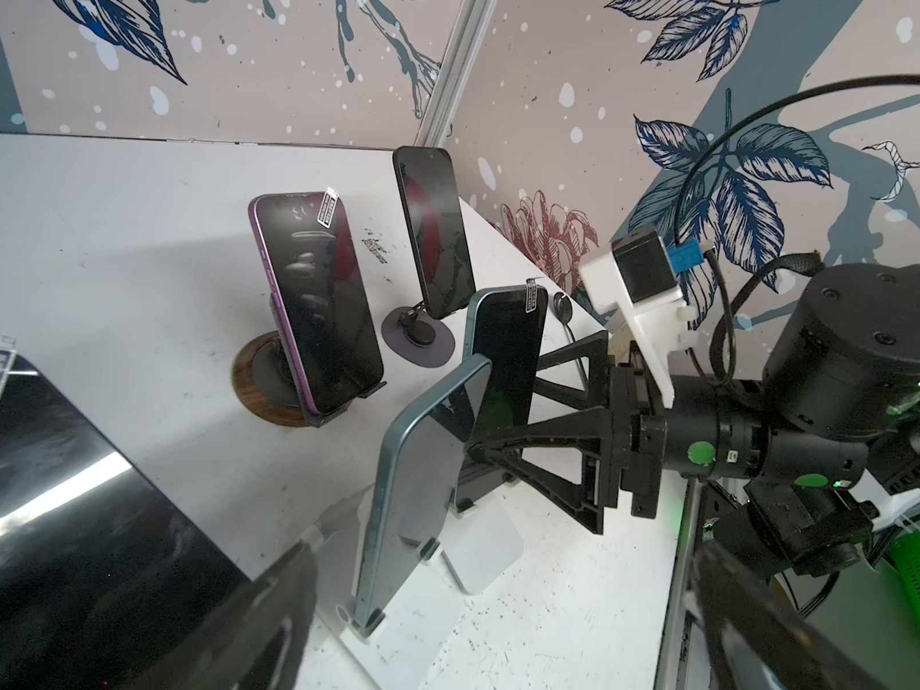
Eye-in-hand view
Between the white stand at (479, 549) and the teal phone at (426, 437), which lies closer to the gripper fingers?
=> Closest is the teal phone.
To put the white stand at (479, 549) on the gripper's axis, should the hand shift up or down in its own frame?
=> The gripper should go down.
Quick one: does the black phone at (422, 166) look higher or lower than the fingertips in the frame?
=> In the frame, the black phone at (422, 166) appears higher than the fingertips.
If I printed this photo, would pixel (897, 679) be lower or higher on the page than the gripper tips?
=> Pixel (897, 679) is lower in the photo.
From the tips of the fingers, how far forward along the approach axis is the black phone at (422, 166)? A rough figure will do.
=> 325 millimeters more.
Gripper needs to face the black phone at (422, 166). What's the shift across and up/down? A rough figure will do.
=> About 69 millimeters left and 58 millimeters up.
